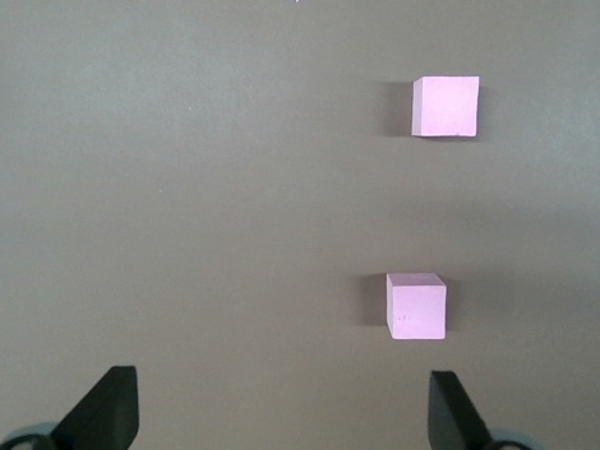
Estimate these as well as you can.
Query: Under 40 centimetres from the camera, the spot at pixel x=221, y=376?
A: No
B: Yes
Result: A
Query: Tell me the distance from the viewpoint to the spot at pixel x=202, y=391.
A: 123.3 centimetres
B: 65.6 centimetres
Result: B
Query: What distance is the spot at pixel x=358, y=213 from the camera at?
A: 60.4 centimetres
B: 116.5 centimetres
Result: A
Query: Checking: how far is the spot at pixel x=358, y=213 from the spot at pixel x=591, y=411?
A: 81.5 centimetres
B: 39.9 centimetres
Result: B
